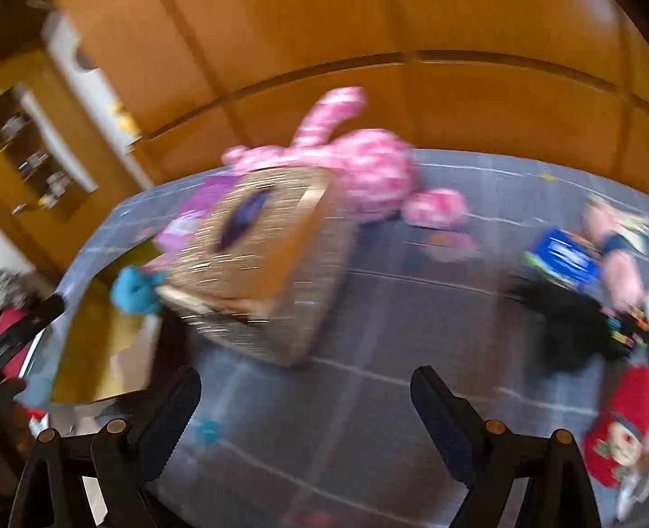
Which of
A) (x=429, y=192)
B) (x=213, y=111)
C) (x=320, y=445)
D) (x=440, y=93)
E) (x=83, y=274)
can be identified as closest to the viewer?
(x=320, y=445)

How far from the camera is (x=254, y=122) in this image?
0.513 m

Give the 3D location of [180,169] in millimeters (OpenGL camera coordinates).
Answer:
(-420, 289, -720)

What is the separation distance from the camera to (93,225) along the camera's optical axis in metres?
1.503

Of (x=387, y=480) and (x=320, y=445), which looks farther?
(x=320, y=445)

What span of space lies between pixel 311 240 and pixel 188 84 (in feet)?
1.746

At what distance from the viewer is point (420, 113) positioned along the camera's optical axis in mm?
390

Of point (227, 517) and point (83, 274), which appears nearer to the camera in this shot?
point (227, 517)

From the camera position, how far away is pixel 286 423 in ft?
0.668

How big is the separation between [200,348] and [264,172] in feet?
0.659

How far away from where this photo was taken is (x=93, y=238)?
0.782 metres

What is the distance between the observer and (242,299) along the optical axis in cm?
17.8

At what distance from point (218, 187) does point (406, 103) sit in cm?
31.7

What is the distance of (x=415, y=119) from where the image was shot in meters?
0.402

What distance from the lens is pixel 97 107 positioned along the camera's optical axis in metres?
1.246

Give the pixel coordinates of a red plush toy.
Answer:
(620,438)

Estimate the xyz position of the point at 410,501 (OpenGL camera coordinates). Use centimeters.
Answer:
(6.5, -16.5, -13.8)

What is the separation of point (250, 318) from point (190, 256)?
0.080m
